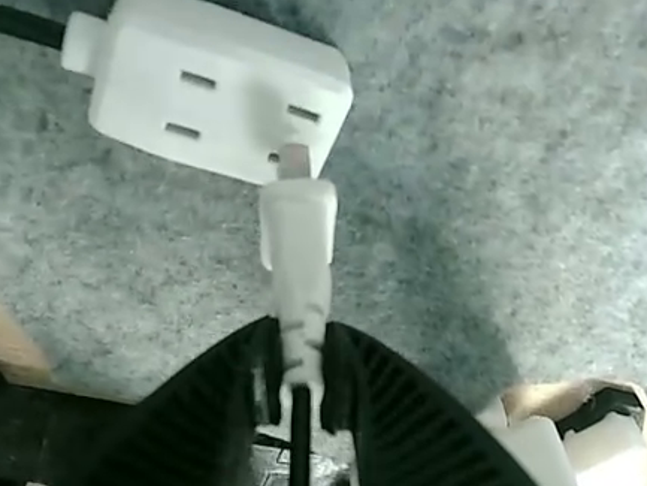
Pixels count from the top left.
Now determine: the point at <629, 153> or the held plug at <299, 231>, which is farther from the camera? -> The point at <629, 153>
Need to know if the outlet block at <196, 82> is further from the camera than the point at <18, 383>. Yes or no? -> No
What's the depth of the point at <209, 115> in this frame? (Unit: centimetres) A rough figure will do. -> Approximately 14 cm
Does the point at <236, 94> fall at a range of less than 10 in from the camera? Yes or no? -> Yes
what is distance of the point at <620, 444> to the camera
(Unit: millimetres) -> Approximately 213 mm
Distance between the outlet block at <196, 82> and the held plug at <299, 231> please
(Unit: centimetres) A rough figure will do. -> Approximately 4 cm
